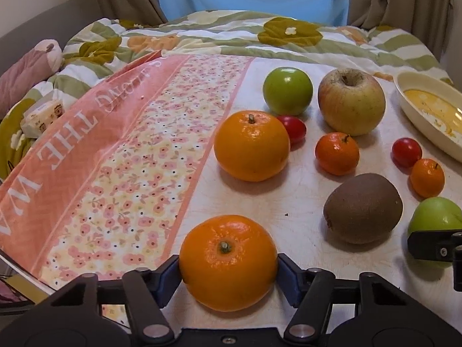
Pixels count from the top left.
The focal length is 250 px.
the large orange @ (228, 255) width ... 5.4 cm
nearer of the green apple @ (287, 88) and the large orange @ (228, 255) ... The large orange
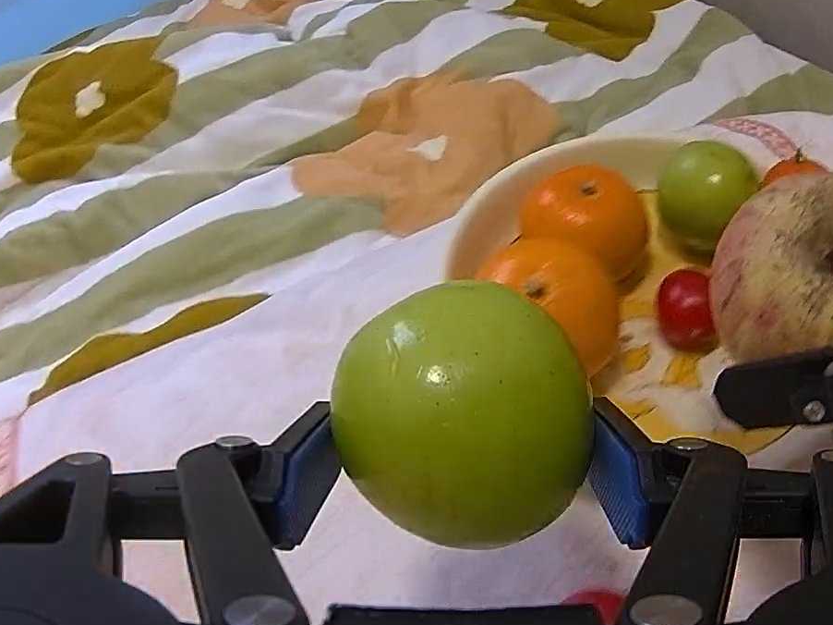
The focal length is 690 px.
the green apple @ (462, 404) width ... 5.1 cm
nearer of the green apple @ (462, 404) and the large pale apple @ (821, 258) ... The green apple
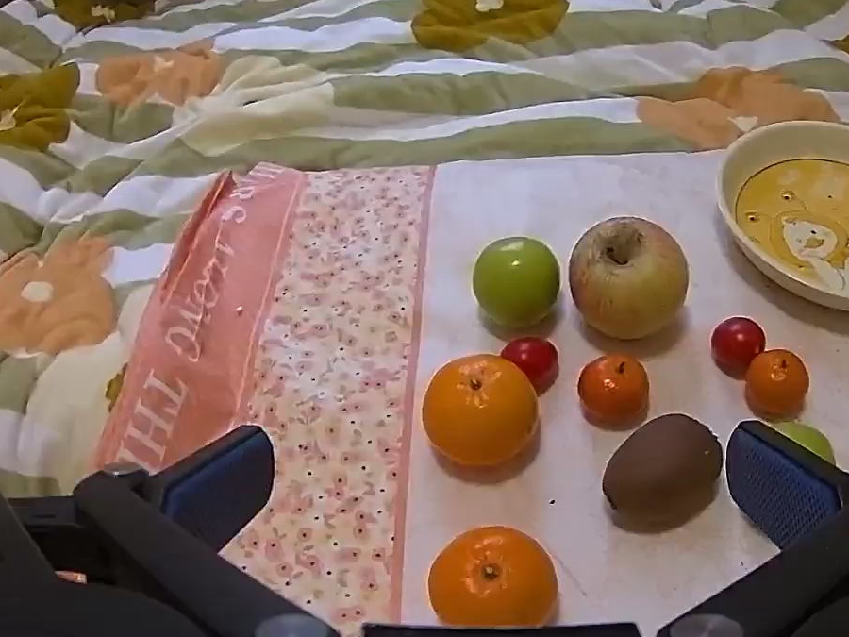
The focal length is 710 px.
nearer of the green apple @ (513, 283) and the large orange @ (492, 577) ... The large orange
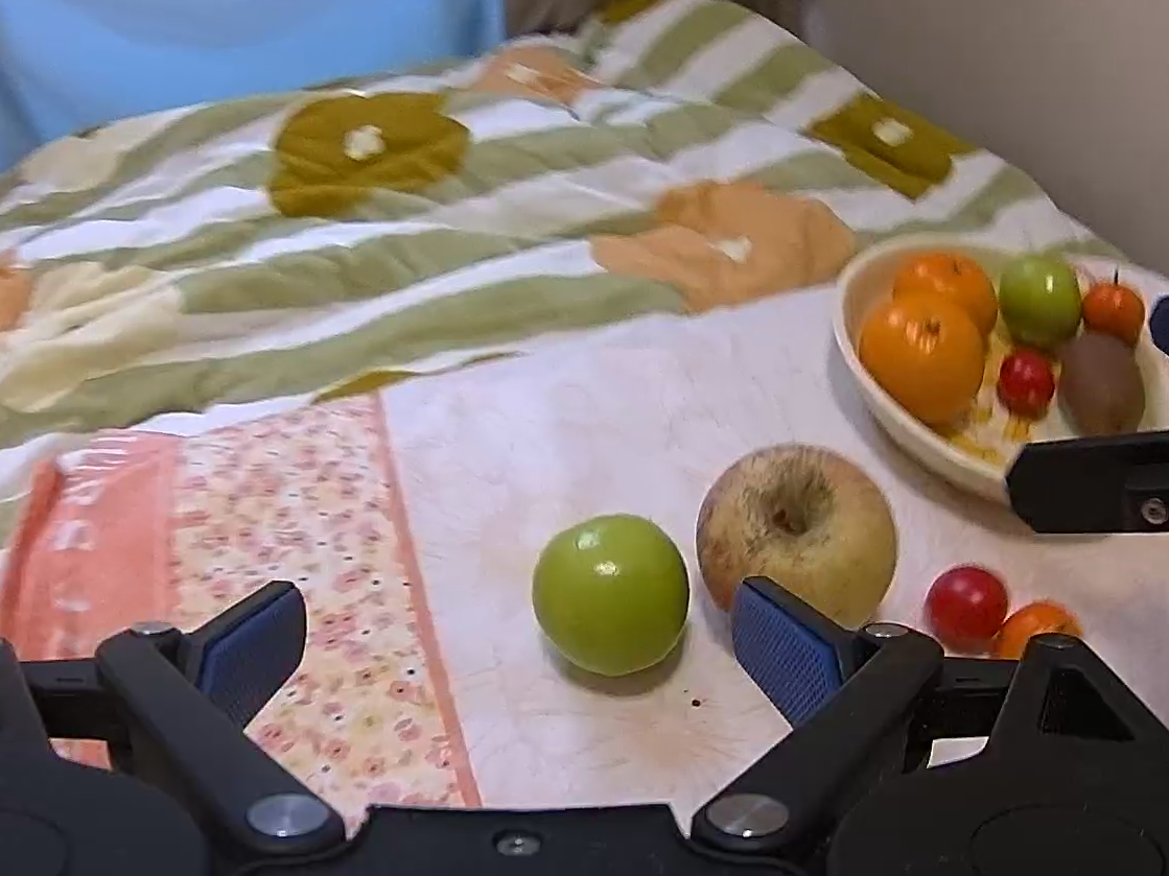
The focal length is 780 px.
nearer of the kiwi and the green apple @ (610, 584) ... The green apple
